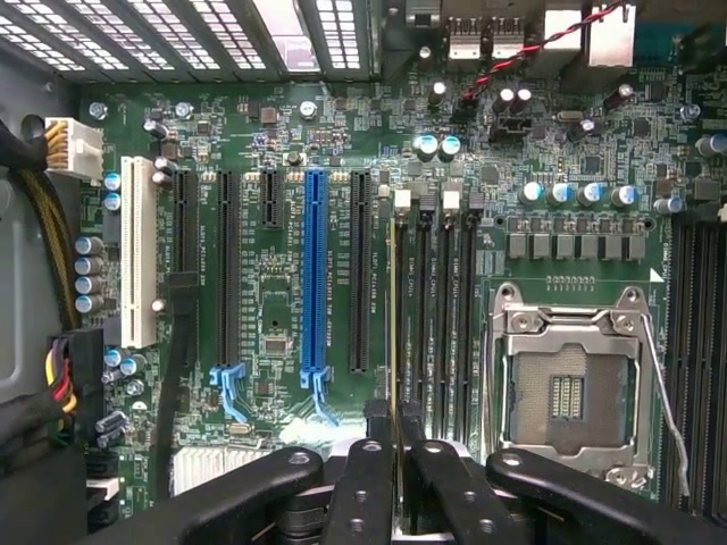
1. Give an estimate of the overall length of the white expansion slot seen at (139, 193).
85 mm
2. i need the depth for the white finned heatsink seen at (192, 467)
208 mm
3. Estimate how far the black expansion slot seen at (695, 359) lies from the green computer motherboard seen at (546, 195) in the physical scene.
99 mm
